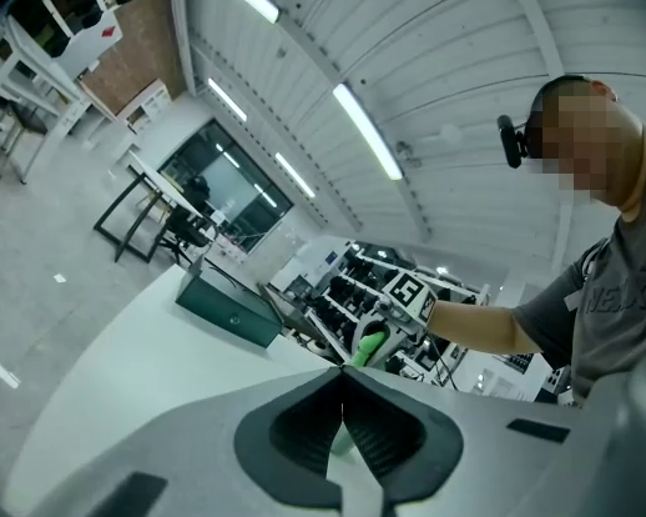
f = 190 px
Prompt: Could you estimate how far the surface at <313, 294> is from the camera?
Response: 488.8 cm

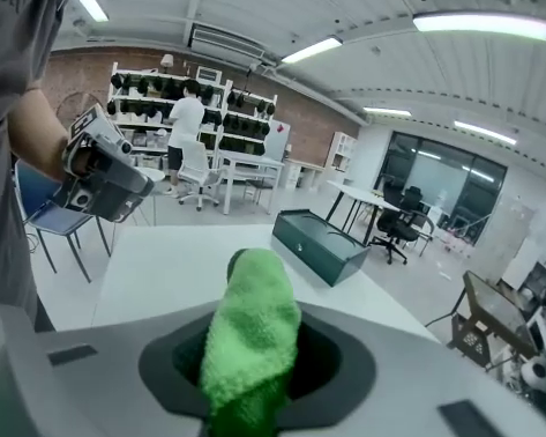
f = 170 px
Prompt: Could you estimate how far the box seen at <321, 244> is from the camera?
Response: 41.3 cm

